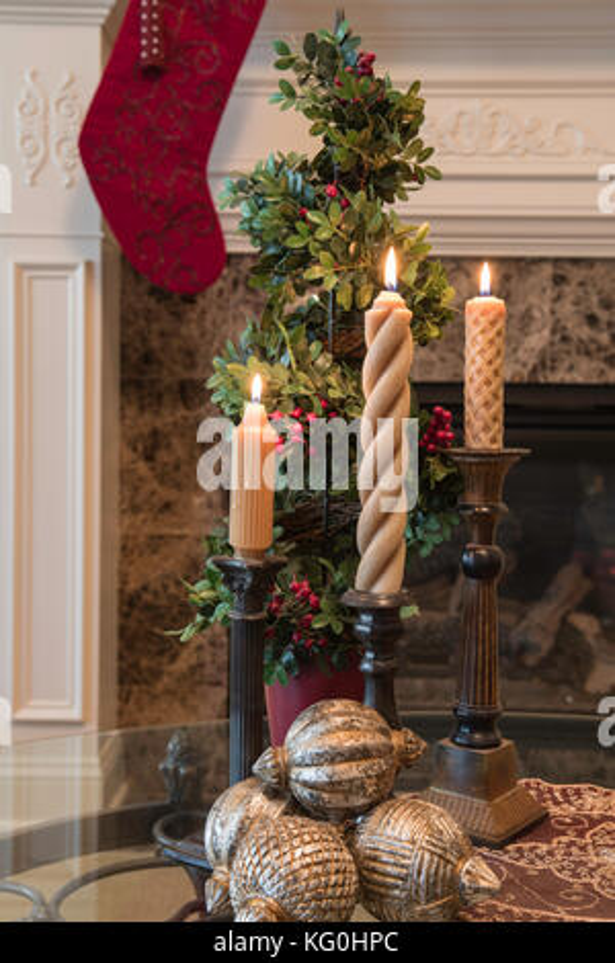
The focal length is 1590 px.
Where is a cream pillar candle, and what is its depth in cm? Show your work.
Position in the image: (384, 443)
Opposite edges: (380, 591), (392, 250)
Size in the image = √((392 - 380)² + (591 - 250)²) = 341 px
True size ≈ 27.0 cm
Depth = focal length × true size / size in the image = 1590 × 27.0 / 341 = 125.9 cm
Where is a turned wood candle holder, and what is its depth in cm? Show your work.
Position in the image: (476, 683)
Opposite edges: (480, 453), (484, 843)
Size in the image = √((484 - 480)² + (843 - 453)²) = 390 px
True size ≈ 33.8 cm
Depth = focal length × true size / size in the image = 1590 × 33.8 / 390 = 137.8 cm
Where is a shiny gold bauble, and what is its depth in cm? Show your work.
Position in the image: (339, 759)
Opposite edges: (255, 773), (423, 744)
Size in the image = √((423 - 255)² + (773 - 744)²) = 170 px
True size ≈ 12.4 cm
Depth = focal length × true size / size in the image = 1590 × 12.4 / 170 = 116.0 cm
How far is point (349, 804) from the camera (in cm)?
115.3
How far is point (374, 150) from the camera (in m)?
1.530
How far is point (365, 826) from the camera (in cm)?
114.9
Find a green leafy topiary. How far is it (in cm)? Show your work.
Position in the image: (324, 291)
Opposite edges: (294, 673), (349, 27)
Size in the image = √((349 - 294)² + (673 - 27)²) = 648 px
True size ≈ 62.5 cm
Depth = focal length × true size / size in the image = 1590 × 62.5 / 648 = 153.4 cm
